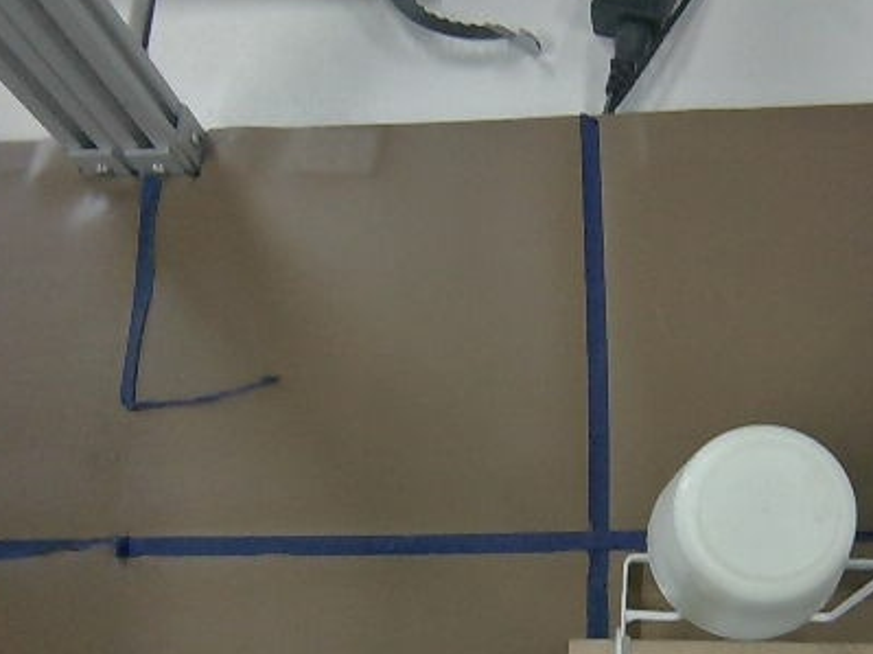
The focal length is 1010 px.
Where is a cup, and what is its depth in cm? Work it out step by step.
Location: (751, 532)
Edge pixels: (678, 610), (833, 456)
Size in the image = sqrt((833 - 678)**2 + (610 - 456)**2) = 218 px
Real size ~ 8.2 cm
Depth = focal length * real size / size in the image = 1010 * 8.2 / 218 = 38.0 cm
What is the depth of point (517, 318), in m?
0.499
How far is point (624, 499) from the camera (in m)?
0.476
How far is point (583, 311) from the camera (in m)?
0.498
